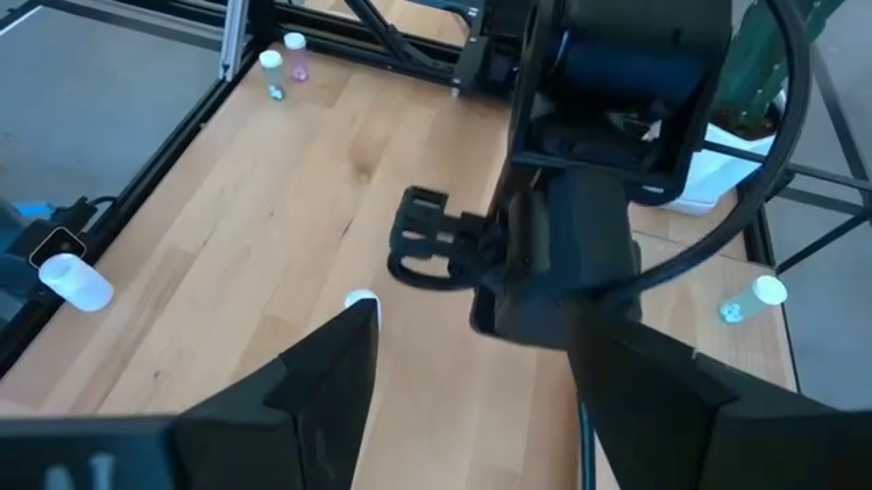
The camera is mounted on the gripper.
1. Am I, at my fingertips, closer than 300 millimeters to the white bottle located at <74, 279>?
no
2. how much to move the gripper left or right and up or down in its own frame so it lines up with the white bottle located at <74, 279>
left 339 millimeters, down 117 millimeters
